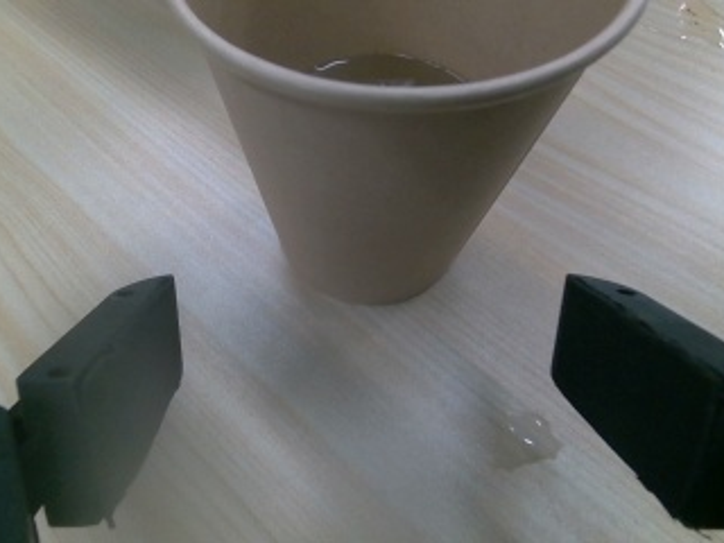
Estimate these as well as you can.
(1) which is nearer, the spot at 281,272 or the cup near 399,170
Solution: the cup near 399,170
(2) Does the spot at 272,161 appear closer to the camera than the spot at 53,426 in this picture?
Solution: no
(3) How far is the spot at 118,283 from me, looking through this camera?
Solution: around 136mm
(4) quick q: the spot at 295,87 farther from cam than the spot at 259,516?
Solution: no
